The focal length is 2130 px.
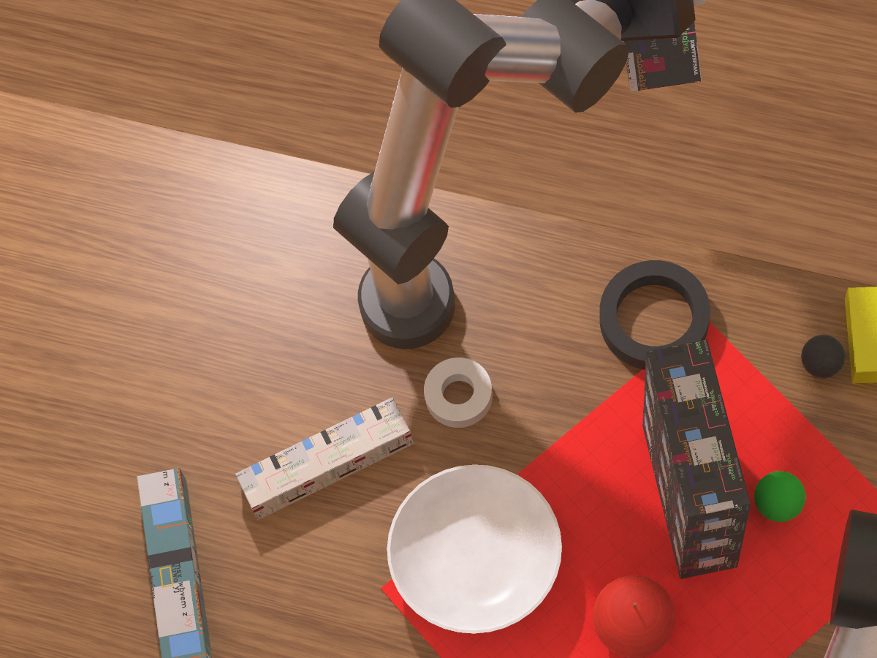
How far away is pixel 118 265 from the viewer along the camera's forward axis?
2.193 metres

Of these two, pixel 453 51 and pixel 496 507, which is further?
pixel 496 507

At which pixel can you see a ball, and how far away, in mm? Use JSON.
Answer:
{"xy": [780, 496], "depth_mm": 1998}

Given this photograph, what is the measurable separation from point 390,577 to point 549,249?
1.232 ft

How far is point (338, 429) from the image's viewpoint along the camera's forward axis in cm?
206.6

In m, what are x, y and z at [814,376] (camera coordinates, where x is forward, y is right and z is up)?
(2.075, 0.366, -0.046)

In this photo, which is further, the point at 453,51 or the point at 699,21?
the point at 699,21

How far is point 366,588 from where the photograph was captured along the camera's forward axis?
204.3cm

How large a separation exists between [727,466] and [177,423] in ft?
1.894

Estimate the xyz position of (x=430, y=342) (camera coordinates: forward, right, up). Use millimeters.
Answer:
(2131, -8, -14)

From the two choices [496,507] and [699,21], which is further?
[699,21]

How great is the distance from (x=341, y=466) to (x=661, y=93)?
111.1 cm

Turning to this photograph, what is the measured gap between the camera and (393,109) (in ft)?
6.067

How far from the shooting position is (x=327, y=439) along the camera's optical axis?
206.3 cm

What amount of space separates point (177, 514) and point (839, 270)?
116.2cm

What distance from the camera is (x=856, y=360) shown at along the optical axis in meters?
2.063

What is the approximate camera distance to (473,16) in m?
1.782

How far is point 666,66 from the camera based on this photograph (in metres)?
2.068
